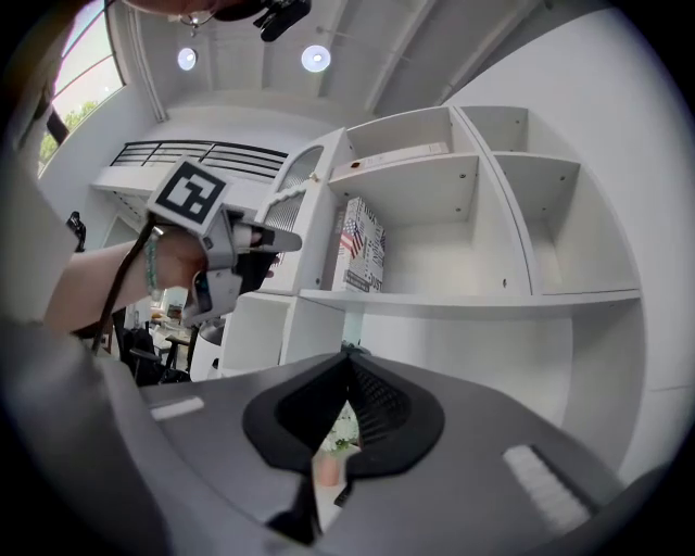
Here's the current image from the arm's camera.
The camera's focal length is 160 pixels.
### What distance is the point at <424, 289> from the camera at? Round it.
Roughly 45 centimeters.

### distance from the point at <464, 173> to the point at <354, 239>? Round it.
Estimated: 31 centimeters.

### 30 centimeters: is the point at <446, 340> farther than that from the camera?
yes

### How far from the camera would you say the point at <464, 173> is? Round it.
Looks like 30 centimeters.

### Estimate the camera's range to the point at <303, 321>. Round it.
34 centimeters from the camera.

